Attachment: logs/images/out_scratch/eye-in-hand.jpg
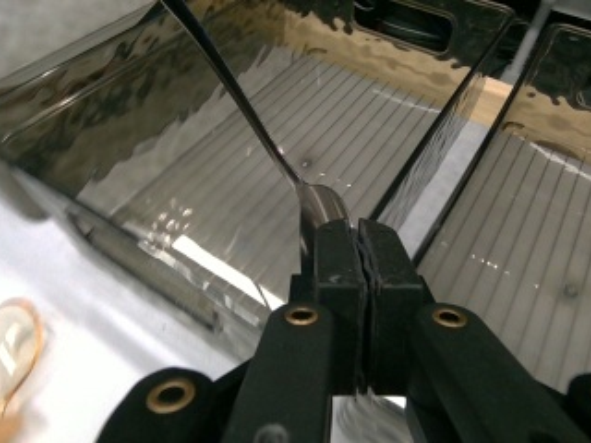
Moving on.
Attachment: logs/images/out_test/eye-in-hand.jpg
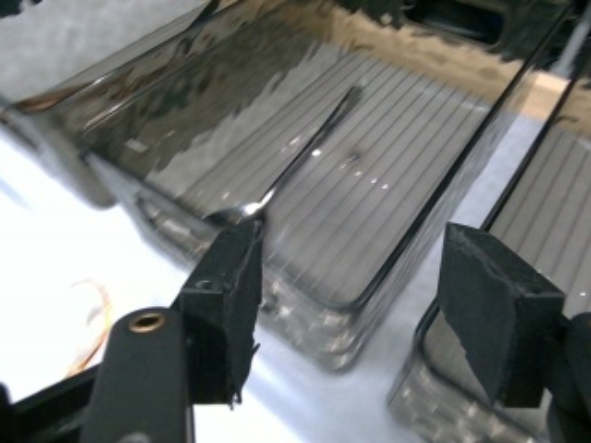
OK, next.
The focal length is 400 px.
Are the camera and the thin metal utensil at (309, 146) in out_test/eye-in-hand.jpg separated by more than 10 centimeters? yes
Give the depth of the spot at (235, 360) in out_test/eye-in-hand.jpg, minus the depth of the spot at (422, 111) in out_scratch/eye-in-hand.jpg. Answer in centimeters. -22.7
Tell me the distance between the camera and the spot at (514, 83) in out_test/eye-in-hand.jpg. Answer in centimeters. 19.4
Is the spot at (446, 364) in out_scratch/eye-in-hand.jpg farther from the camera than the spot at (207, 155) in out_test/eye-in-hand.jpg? no
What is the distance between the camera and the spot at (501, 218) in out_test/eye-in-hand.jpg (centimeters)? 23.4
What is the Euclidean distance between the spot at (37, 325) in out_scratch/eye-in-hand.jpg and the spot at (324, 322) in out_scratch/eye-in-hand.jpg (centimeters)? 19.7
